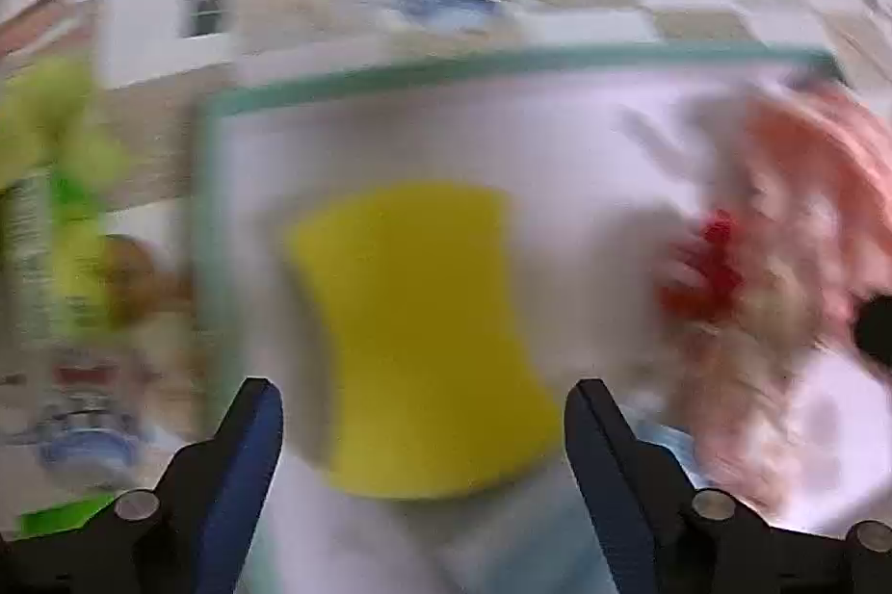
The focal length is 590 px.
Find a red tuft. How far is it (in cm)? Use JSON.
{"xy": [701, 262], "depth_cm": 19.9}
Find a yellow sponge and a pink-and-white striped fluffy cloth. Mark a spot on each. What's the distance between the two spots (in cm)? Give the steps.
Yellow sponge: pixel (417, 339), depth: about 17.6 cm
Pink-and-white striped fluffy cloth: pixel (846, 194), depth: about 19.0 cm
Difference across the image: about 17.7 cm
Depth difference = 19.0 - 17.6 = 1.4 cm
Distance = sqrt(difference across the image^2 + depth difference^2) = sqrt(17.7^2 + 1.4^2) = 17.8 cm
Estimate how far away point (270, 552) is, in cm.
17.6
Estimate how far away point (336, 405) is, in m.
0.17
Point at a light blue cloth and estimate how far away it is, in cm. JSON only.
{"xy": [537, 580], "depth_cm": 16.7}
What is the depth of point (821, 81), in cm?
24.5
